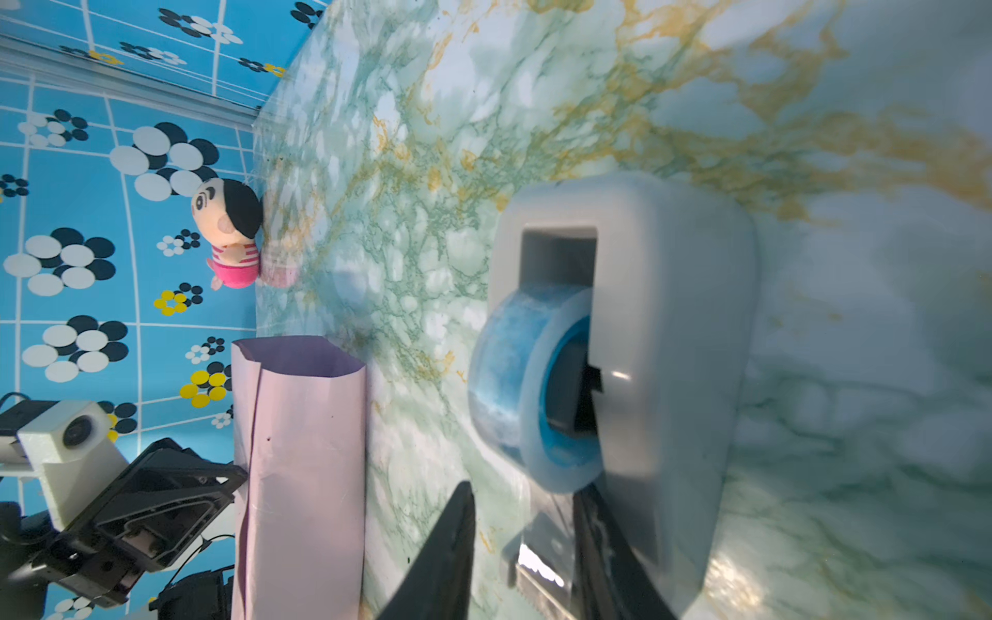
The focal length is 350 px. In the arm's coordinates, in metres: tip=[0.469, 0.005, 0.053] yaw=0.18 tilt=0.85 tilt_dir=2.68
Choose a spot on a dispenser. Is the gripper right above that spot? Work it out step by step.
Dispenser: pixel (670, 321)
Spot straight below the gripper: (598, 451)
Gap right in the picture ≈ 0.040 m
Gap up in the picture ≈ 0.048 m
Picture right, in the arm's axes = (cos(yaw), sin(yaw)) = (cos(0.18), sin(0.18)) = (0.984, 0.179)
Picture up, in the arm's axes = (-sin(yaw), cos(yaw)) = (-0.179, 0.984)
Move = gap right × picture right + gap up × picture up = 0.040 × (0.984, 0.179) + 0.048 × (-0.179, 0.984) = (0.031, 0.054) m
Goal = tip + move = (0.469, 0.005) + (0.031, 0.054) = (0.500, 0.059) m
Distance to move = √(0.031² + 0.054²) = 0.062 m
Lined up (within 0.02 m)? 0.062 ≥ 0.02, so no
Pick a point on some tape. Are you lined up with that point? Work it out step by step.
Tape: pixel (515, 386)
Spot straight below the gripper: (598, 451)
Gap right in the picture ≈ 0.014 m, ignoring height (the point only appears left of the landing spot because of the viewpoint)
Gap up in the picture ≈ 0.035 m
Picture right, in the arm's axes = (cos(yaw), sin(yaw)) = (cos(0.18), sin(0.18)) = (0.984, 0.179)
Picture up, in the arm's axes = (-sin(yaw), cos(yaw)) = (-0.179, 0.984)
Move = gap right × picture right + gap up × picture up = 0.014 × (0.984, 0.179) + 0.035 × (-0.179, 0.984) = (0.008, 0.037) m
Goal = tip + move = (0.469, 0.005) + (0.008, 0.037) = (0.477, 0.042) m
Distance to move = √(0.008² + 0.037²) = 0.038 m
Lined up (within 0.02 m)? 0.038 ≥ 0.02, so no
